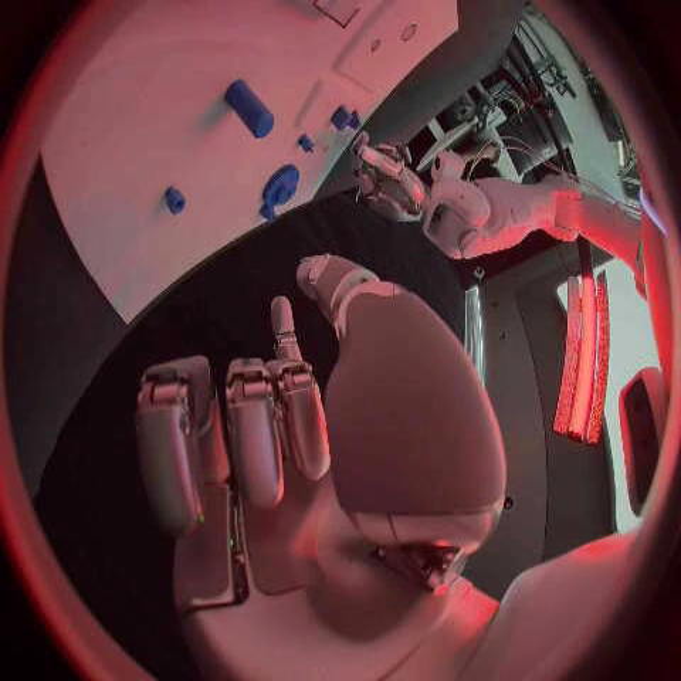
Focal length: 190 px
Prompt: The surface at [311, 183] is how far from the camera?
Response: 0.322 m.

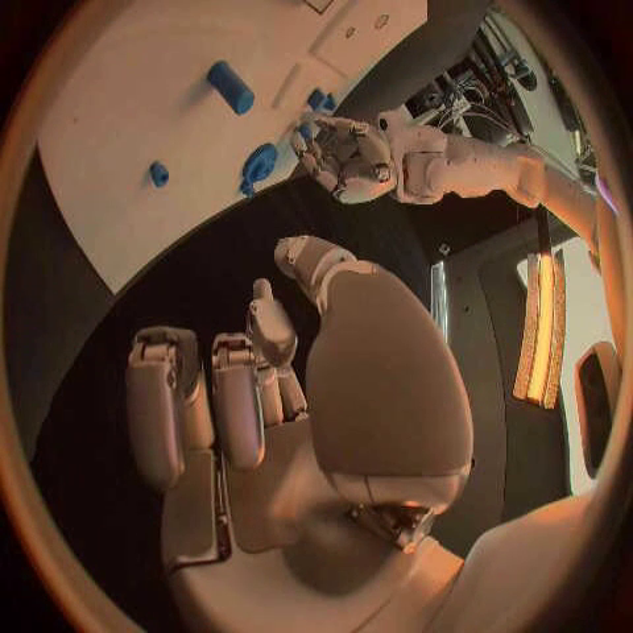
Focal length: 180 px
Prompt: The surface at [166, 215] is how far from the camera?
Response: 0.152 m.

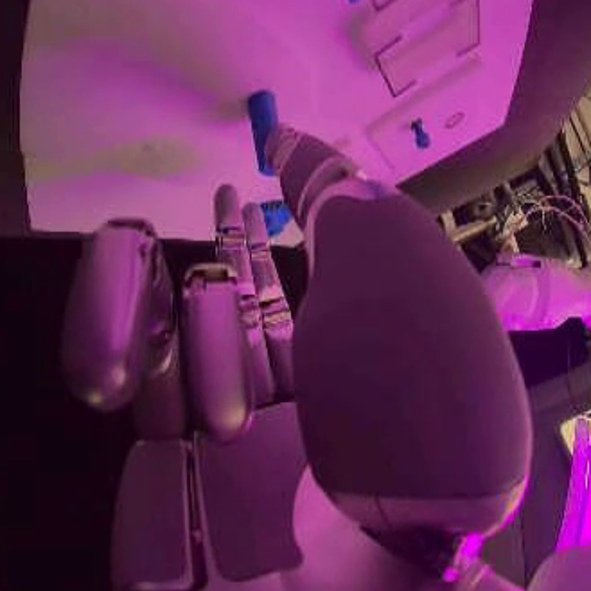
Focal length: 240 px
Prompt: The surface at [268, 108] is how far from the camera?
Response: 0.115 m.

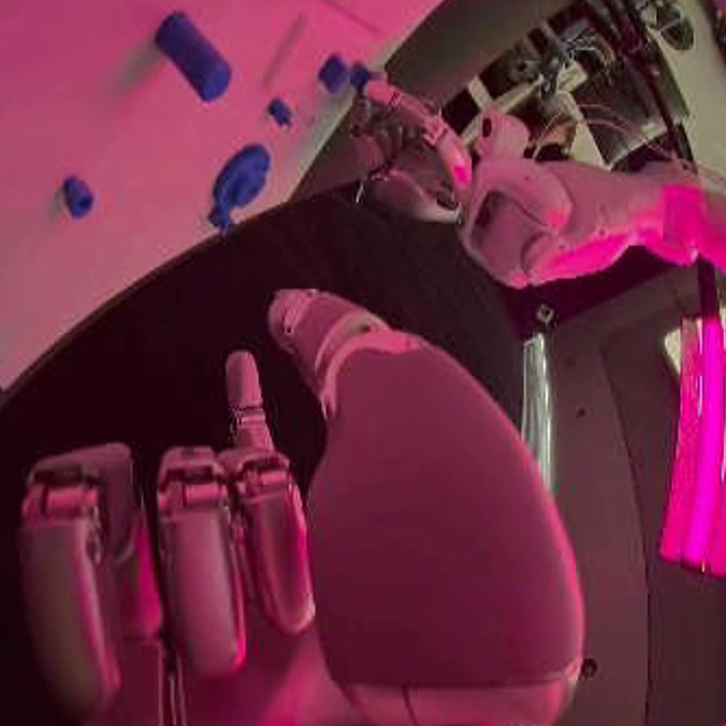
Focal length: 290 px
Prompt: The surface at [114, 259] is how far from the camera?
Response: 0.171 m.

